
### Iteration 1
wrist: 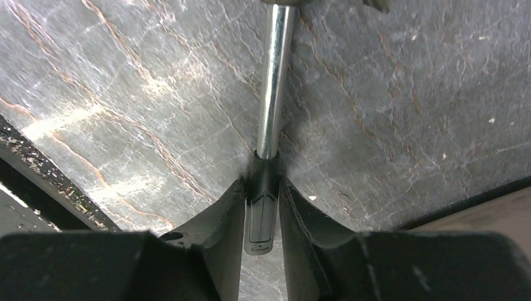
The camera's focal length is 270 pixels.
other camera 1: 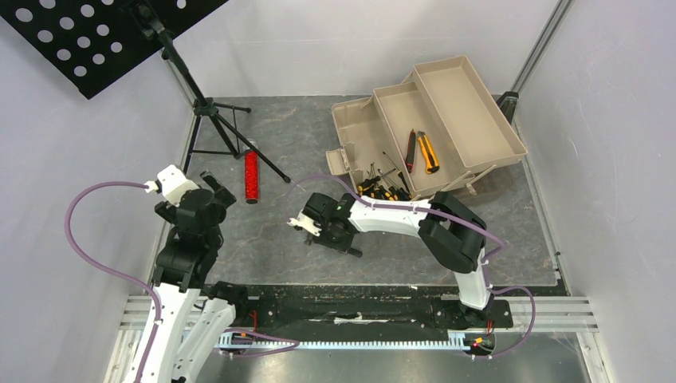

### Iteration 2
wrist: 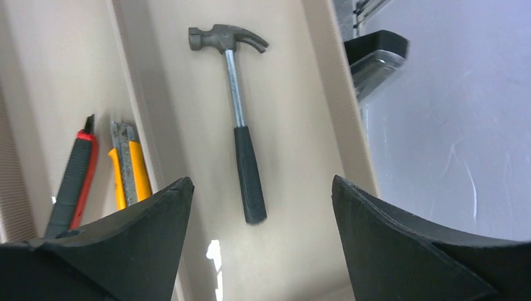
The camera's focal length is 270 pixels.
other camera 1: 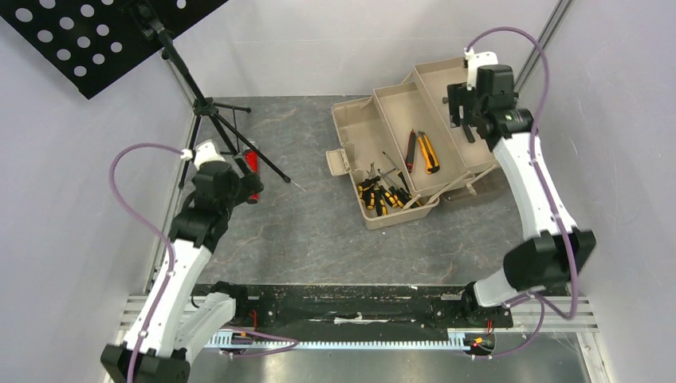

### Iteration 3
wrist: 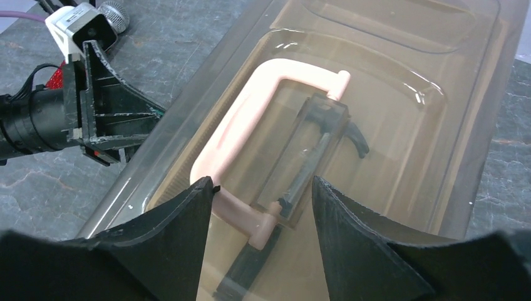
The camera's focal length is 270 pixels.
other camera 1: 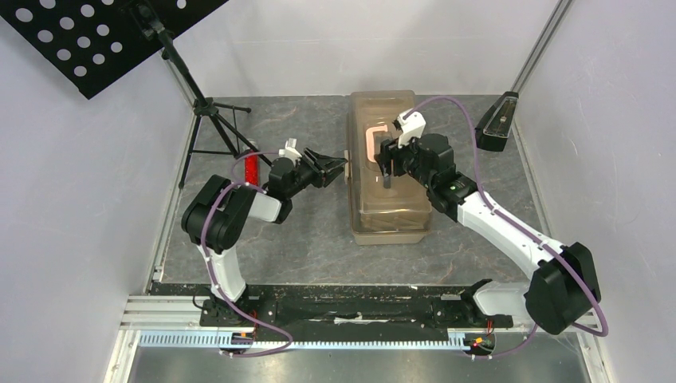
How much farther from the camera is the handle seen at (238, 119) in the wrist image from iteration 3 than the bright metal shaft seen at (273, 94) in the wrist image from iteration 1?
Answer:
0.045 m.
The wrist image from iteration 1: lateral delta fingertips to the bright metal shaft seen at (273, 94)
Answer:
Right: 0.005 m.
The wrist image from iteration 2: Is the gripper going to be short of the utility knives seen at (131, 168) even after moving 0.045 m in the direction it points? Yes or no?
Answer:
Yes.
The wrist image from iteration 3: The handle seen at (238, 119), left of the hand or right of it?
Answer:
Left.
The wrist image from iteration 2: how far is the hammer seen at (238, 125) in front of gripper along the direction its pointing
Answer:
0.084 m.
